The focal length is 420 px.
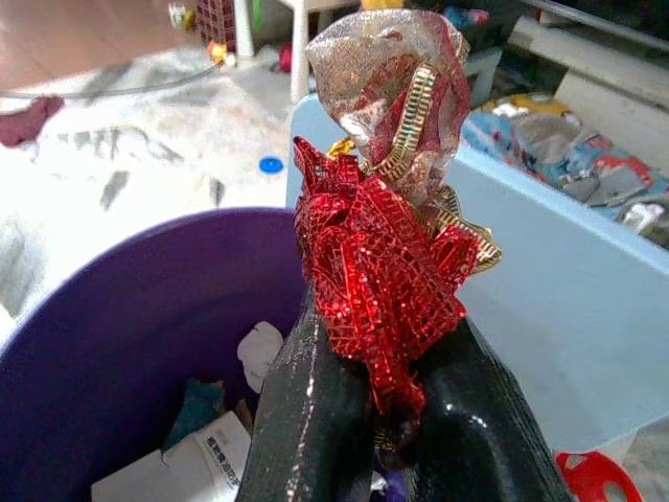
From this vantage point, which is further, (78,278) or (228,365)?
(228,365)

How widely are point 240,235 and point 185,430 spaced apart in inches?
7.71

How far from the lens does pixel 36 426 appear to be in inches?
9.90

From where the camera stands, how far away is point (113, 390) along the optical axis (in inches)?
12.36

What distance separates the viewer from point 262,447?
0.061 m

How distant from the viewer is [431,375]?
63 mm

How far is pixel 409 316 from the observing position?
6.4cm

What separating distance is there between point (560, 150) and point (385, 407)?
4.088ft

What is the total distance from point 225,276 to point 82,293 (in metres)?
0.102

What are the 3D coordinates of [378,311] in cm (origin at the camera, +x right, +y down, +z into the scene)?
(0.6, 0.9, 6.1)

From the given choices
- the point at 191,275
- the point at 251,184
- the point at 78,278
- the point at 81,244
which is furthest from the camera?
the point at 251,184

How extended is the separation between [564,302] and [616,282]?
0.035 metres

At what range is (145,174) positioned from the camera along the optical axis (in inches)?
47.50

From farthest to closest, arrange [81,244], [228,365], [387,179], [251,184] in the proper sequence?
[251,184], [81,244], [228,365], [387,179]

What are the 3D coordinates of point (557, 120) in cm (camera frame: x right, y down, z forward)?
(58.6, -33.0, 110.6)

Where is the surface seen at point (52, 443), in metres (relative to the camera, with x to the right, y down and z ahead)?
(-0.176, 0.123, 0.266)

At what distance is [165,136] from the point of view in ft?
4.382

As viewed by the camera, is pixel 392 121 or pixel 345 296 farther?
pixel 392 121

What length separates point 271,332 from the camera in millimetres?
395

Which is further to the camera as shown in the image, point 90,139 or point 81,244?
point 90,139

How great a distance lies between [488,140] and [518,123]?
0.632ft

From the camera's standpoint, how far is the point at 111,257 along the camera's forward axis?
27.6 cm

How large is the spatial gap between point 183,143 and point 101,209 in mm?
339
